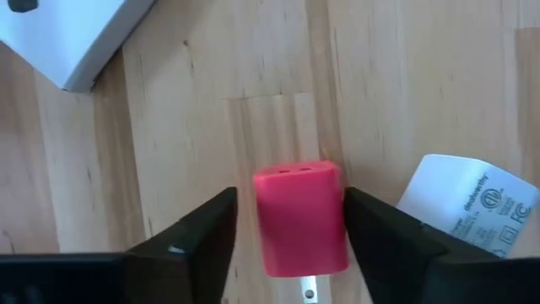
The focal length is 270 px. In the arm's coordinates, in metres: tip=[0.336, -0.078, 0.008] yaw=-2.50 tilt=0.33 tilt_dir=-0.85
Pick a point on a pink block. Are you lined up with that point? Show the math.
Pink block: at (299, 189)
Where the gripper would land: (297, 202)
Error right in the picture ≈ -0.001 m
Error up in the picture ≈ 0.007 m
Picture right, in the arm's axes = (cos(yaw), sin(yaw)) = (cos(-2.50), sin(-2.50)) = (-0.801, -0.598)
Picture up, in the arm's axes = (-sin(yaw), cos(yaw)) = (0.598, -0.801)
Move = error right × picture right + error up × picture up = -0.001 × (-0.801, -0.598) + 0.007 × (0.598, -0.801) = (0.005, -0.005) m
Target = tip + move = (0.336, -0.078) + (0.005, -0.005) = (0.341, -0.083) m
Distance to move = √(0.005² + (-0.005)²) = 0.007 m
Lined up (within 0.02 m)? 0.007 < 0.02, so yes
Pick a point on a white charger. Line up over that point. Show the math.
White charger: at (464, 195)
Where the gripper would land: (297, 202)
Error right in the picture ≈ 0.055 m
Error up in the picture ≈ 0.005 m
Picture right, in the arm's axes = (cos(yaw), sin(yaw)) = (cos(-2.50), sin(-2.50)) = (-0.801, -0.598)
Picture up, in the arm's axes = (-sin(yaw), cos(yaw)) = (0.598, -0.801)
Move = error right × picture right + error up × picture up = 0.055 × (-0.801, -0.598) + 0.005 × (0.598, -0.801) = (-0.041, -0.037) m
Target = tip + move = (0.336, -0.078) + (-0.041, -0.037) = (0.295, -0.115) m
Distance to move = √((-0.041)² + (-0.037)²) = 0.055 m
Lined up before the move (within 0.02 m)? 0.055 ≥ 0.02, so no
